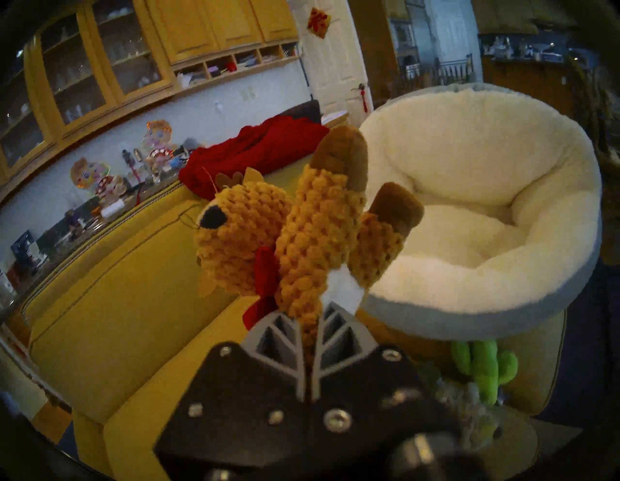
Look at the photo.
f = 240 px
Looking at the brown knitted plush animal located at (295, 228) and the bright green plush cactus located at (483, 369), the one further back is the bright green plush cactus.
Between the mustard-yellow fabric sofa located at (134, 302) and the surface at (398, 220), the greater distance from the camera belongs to the mustard-yellow fabric sofa located at (134, 302).
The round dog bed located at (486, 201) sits 41.2cm from the camera.
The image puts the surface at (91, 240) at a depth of 63.4cm.
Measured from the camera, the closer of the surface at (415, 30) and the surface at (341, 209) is the surface at (341, 209).
